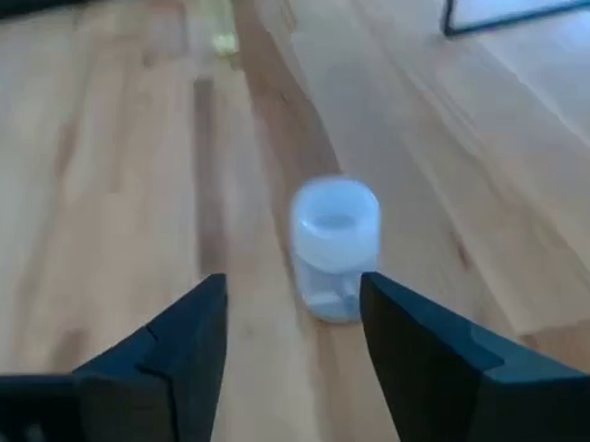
- How far from the camera would you say the spot at (101,83) is? Tell me briefly.
- 33.5cm, roughly.
- Check which of the spot at (361,344) and the spot at (185,149) is farther from the camera. Tell me briefly.
- That would be the spot at (185,149).
- depth of the spot at (374,48)
Tell me briefly.
- 32.5cm or so.
- How far off is the spot at (274,423) from whoever took this picture? Tell me briefly.
- 15.9cm or so.
- what is distance of the spot at (430,312) to the camera
Tell me briefly.
- Maybe 8.2cm.
- What distance separates the spot at (466,115) from the camera? Tell me briefly.
- 26.4cm, roughly.
- Measure how far the spot at (374,48) and the spot at (274,423) are from each other. Tell me briefly.
- 27.9cm
